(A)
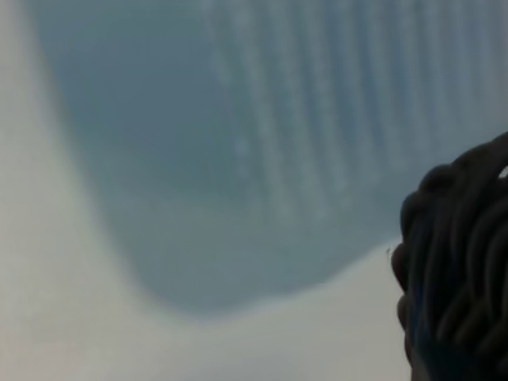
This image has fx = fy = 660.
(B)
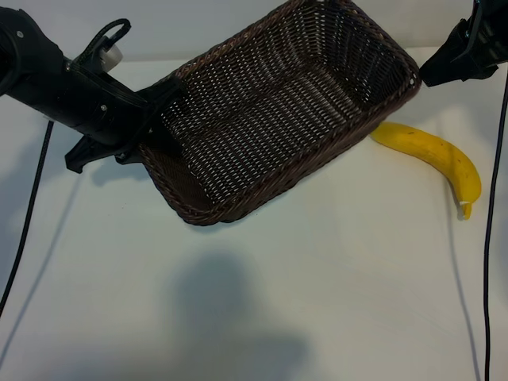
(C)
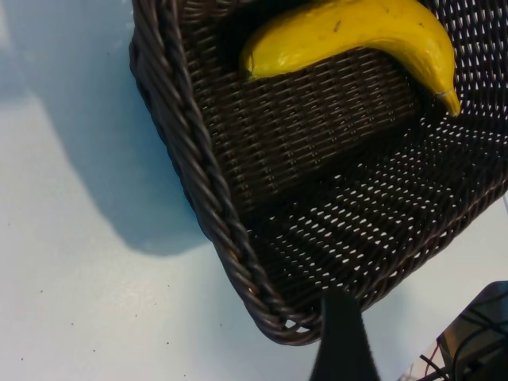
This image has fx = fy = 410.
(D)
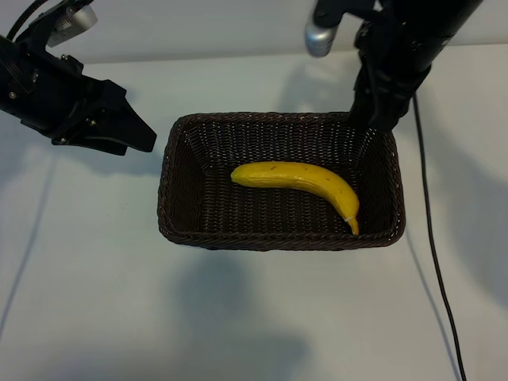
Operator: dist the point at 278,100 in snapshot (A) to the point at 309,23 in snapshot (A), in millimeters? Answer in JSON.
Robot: {"value_mm": 17}
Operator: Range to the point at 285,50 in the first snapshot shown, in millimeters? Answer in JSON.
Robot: {"value_mm": 136}
